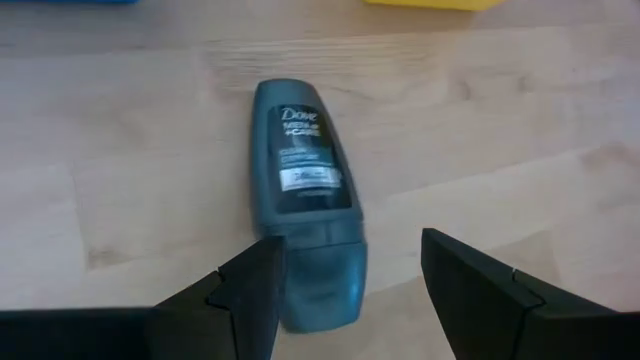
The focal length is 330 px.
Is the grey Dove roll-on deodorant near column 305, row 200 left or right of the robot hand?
Going by the photo, left.

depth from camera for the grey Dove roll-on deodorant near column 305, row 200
I'd estimate 5.0 inches.

